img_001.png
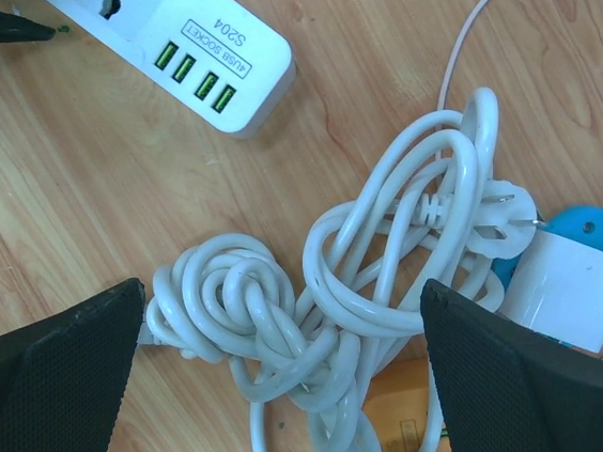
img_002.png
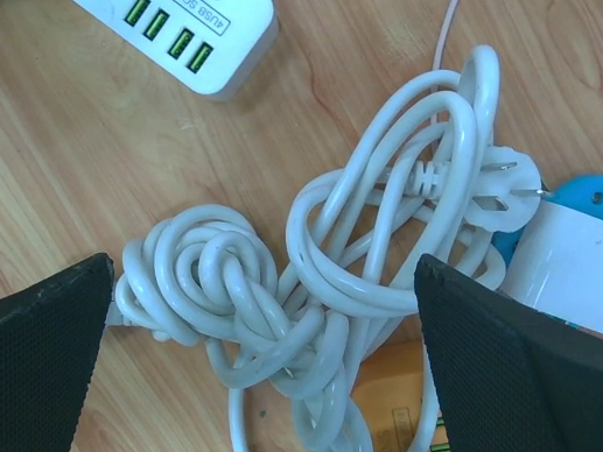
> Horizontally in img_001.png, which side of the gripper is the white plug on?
Right.
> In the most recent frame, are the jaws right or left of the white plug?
Left.
